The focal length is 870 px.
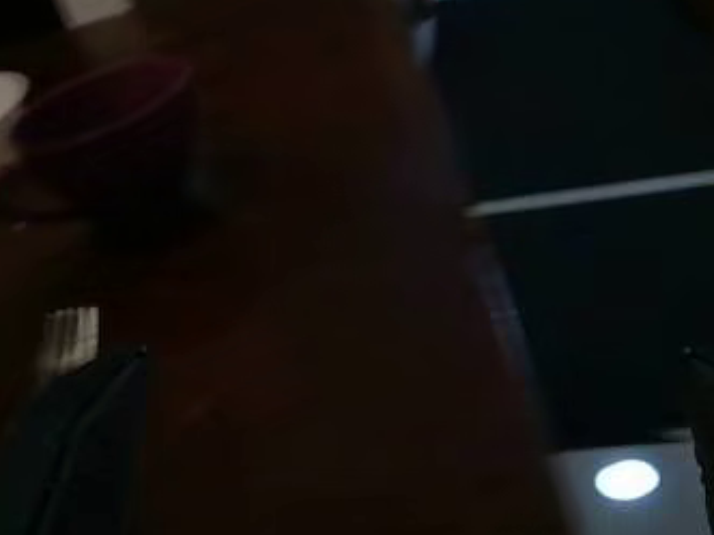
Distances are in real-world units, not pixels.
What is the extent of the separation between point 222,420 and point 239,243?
119 millimetres

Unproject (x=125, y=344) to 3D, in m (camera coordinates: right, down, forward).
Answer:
(-0.100, 0.034, 0.374)

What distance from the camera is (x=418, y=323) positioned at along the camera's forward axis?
1.126 ft

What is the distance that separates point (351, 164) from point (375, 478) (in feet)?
0.702

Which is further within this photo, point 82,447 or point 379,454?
point 379,454

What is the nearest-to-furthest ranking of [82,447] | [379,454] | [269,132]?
[82,447] → [379,454] → [269,132]

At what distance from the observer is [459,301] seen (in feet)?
1.146

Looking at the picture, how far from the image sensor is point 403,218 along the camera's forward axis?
0.408m

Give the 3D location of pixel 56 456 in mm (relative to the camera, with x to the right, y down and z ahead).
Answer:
(-27, 17, 77)

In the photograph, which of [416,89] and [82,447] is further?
[416,89]

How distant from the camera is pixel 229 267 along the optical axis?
0.404 meters

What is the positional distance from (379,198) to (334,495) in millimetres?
180

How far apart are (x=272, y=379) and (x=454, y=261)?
9.5 cm

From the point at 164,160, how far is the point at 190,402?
0.468 feet

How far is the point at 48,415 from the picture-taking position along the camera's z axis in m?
0.082

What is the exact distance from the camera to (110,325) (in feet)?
1.272

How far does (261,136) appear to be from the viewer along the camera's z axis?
50.9cm

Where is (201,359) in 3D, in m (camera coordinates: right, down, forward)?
(-0.064, 0.038, 0.354)

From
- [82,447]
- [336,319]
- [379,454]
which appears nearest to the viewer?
[82,447]

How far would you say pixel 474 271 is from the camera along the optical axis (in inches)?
14.30

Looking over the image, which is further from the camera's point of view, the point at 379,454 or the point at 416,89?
the point at 416,89

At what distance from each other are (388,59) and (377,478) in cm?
35.0

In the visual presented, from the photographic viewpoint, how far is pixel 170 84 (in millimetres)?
446
